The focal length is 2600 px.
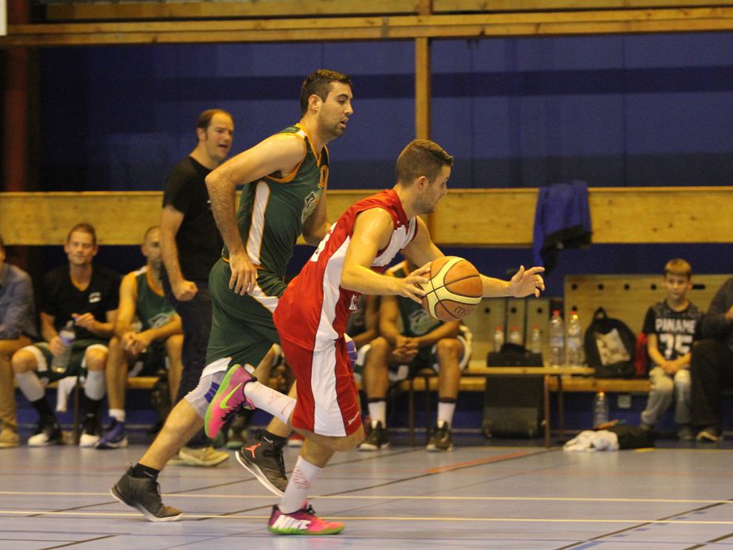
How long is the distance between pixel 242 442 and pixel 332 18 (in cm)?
470

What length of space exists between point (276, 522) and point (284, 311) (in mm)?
790

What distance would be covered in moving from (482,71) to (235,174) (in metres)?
11.8

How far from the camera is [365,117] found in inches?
883

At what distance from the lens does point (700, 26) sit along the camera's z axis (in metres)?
19.2

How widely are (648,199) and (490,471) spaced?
4.96 m

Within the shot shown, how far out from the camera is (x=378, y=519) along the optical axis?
34.2 feet

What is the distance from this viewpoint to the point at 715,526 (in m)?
9.79

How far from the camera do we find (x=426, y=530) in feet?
32.1

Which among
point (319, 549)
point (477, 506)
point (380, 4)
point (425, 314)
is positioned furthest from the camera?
point (380, 4)

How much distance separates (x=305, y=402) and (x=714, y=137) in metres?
12.4

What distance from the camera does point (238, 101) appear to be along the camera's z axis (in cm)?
2275

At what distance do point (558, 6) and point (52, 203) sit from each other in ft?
14.3

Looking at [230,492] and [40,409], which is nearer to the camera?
[230,492]

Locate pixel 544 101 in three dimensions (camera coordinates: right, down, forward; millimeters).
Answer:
(1489, -1451, 21795)

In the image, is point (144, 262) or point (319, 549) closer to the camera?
point (319, 549)

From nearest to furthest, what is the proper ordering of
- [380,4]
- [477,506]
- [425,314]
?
[477,506], [425,314], [380,4]

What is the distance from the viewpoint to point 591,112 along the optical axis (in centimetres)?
2162

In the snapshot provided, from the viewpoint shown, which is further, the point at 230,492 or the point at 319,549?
the point at 230,492

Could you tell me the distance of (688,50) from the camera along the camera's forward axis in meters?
21.4

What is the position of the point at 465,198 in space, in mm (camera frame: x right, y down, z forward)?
(733, -568, 19359)

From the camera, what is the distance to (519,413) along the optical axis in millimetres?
18108

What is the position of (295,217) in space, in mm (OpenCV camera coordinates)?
(-295, -240, 10813)
